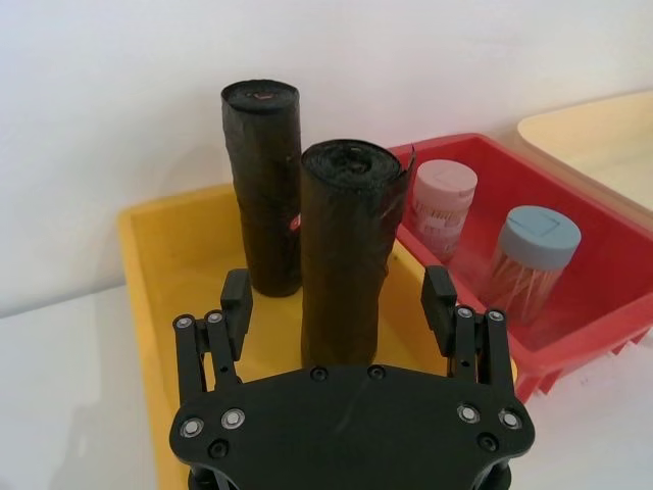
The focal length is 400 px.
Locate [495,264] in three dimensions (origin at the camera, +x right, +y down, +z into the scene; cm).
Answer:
(13.1, 1.4, 30.9)

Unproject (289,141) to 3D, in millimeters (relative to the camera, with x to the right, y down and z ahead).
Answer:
(-22, -63, 243)

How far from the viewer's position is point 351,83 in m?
0.33

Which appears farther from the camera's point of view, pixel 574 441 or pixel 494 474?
pixel 574 441

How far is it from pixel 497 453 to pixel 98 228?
12.53 inches

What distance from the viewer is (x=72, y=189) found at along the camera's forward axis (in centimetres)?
28.8

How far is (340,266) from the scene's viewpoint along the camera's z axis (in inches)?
7.76

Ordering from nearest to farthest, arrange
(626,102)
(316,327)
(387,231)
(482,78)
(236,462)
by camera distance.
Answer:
(236,462), (387,231), (316,327), (482,78), (626,102)

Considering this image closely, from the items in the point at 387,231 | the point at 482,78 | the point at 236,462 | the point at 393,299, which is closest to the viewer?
the point at 236,462

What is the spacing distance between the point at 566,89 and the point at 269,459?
0.54 meters

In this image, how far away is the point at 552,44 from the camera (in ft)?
1.40

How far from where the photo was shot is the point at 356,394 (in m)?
0.11

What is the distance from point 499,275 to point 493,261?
12 millimetres

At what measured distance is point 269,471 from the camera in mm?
94

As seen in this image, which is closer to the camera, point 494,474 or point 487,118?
point 494,474

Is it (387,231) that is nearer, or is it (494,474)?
(494,474)

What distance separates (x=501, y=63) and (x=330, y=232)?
1.102 ft

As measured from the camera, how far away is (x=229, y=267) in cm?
36.3

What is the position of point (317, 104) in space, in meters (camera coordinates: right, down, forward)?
(-0.006, -0.117, 0.330)

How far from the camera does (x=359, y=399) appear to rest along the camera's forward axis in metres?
0.11

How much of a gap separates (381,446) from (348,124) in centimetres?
30.3

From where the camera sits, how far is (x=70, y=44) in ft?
0.77

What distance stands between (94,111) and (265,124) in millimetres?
125
